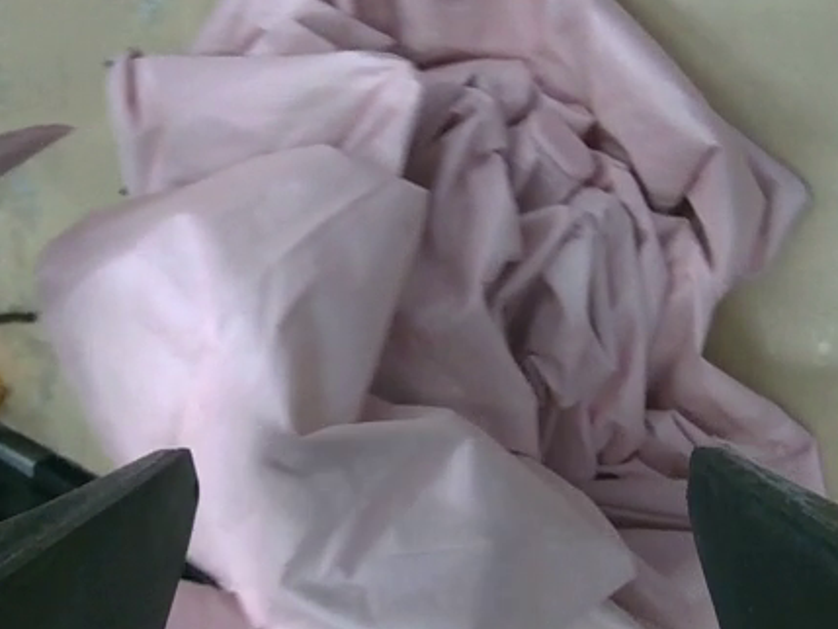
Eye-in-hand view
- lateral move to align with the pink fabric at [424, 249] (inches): 0.1 to the left
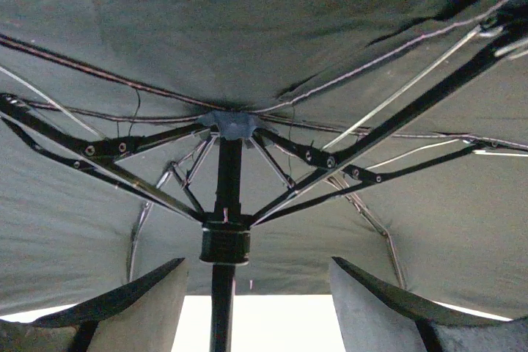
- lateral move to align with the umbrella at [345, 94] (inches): 2.2 to the right
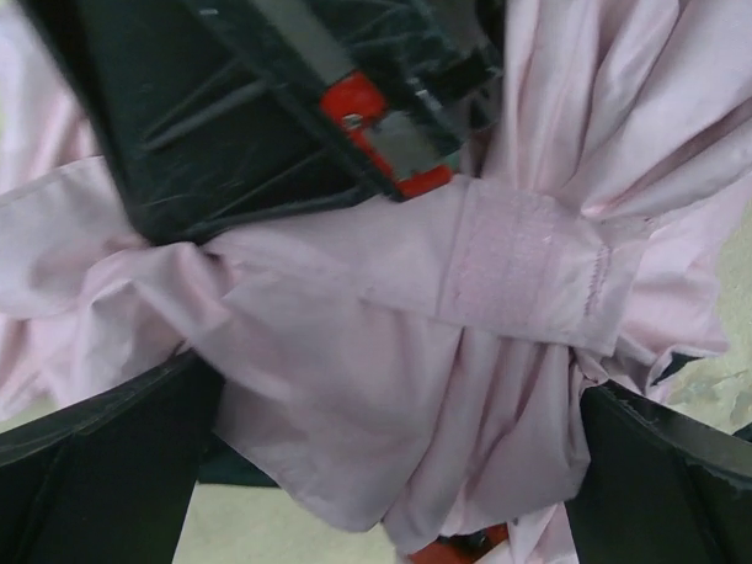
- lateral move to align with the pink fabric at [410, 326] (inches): 0.3 to the right
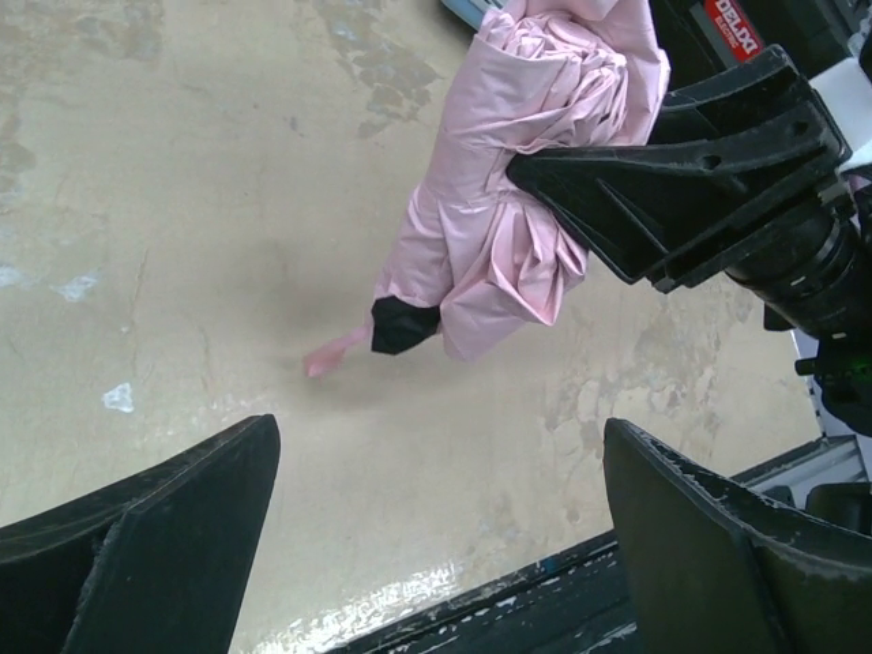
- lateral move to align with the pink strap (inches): 3.7 to the left
